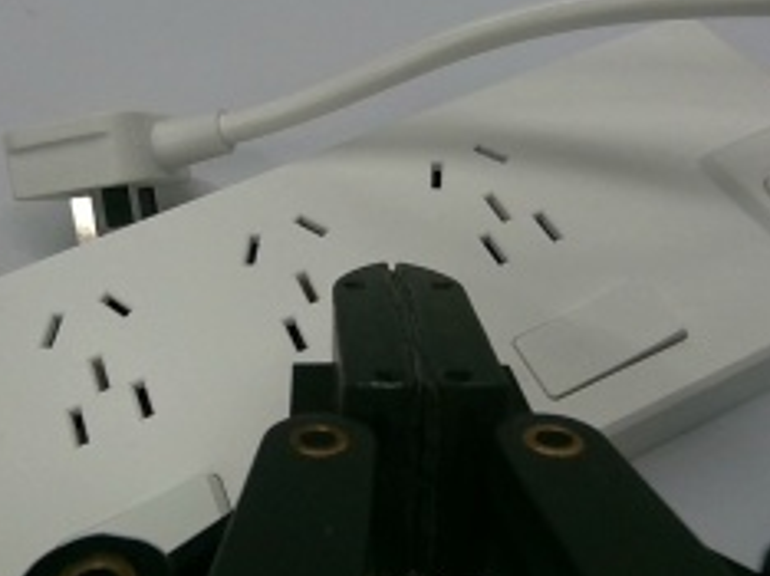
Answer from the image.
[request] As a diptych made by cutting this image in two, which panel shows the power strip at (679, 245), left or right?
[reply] Right.
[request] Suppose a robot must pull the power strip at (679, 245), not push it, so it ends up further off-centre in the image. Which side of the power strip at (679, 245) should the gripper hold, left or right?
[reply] Right.
